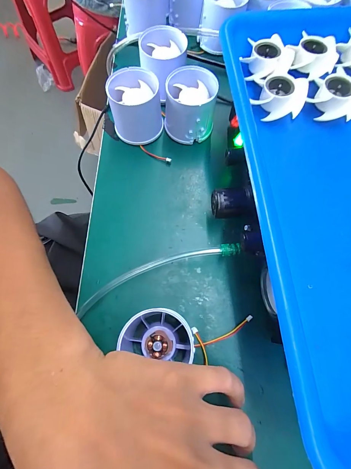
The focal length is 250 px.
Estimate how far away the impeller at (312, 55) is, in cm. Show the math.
Edges: (286, 46), (336, 46)
Actual size: about 4.4 cm
Size in pixels = 336 - 286 = 50 px
Depth = focal length * actual size / size in pixels = 250 * 4.4 / 50 = 22.0 cm
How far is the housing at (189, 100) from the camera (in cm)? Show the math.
Edges: (191, 65), (191, 145)
Actual size: about 8.5 cm
Size in pixels = 145 - 65 = 80 px
Depth = focal length * actual size / size in pixels = 250 * 8.5 / 80 = 26.6 cm
